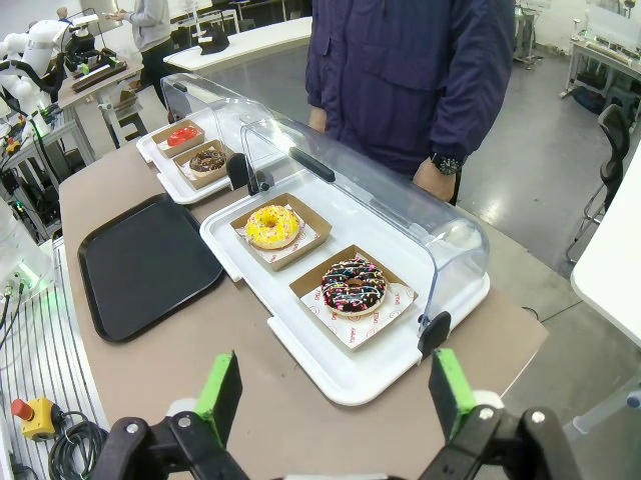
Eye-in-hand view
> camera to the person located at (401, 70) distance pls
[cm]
63.2 cm.
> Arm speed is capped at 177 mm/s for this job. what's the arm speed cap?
The arm speed is capped at 177 mm/s.
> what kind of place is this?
A robotics lab or workshop
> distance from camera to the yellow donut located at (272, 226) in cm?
63.5 cm.
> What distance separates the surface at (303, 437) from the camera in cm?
40.2 cm.
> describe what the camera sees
Donuts in cardboard boxes sit on white trays with clear covers next to an empty black tray, with a gripper in the foreground and people standing behind the table.
